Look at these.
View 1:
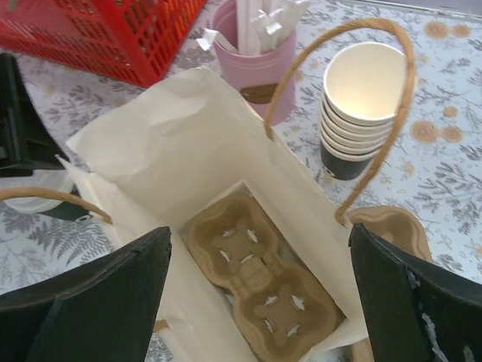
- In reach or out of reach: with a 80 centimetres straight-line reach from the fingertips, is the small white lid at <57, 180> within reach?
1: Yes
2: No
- 1
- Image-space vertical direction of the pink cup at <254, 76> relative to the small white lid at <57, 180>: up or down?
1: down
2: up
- 2
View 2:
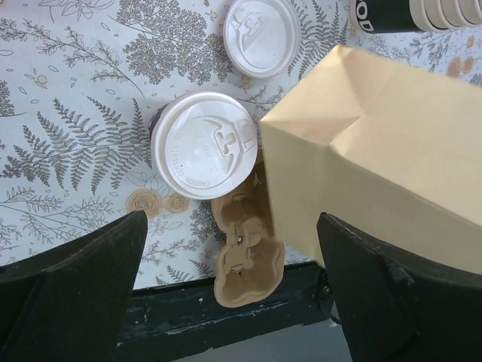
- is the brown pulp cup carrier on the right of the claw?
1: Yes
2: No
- 1
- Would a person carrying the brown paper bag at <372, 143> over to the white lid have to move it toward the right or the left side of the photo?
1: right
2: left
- 2
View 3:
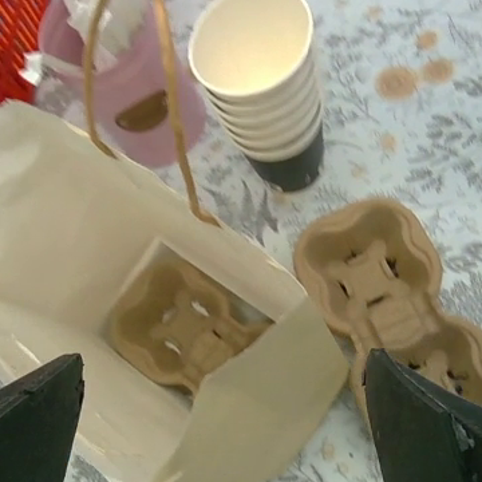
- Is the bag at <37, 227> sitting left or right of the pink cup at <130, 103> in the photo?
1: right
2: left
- 2
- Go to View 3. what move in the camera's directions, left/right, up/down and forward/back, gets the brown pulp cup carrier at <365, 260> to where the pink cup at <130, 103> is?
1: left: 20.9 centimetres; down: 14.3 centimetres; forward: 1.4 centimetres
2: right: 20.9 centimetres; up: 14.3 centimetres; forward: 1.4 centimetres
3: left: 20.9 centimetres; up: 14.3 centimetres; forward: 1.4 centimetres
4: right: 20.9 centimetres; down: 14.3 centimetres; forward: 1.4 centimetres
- 3
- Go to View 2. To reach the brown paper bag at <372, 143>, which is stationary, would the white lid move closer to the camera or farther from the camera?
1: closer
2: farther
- 1
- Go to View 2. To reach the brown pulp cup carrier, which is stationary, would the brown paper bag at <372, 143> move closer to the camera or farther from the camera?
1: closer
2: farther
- 2
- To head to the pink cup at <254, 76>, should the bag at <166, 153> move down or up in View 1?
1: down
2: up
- 2
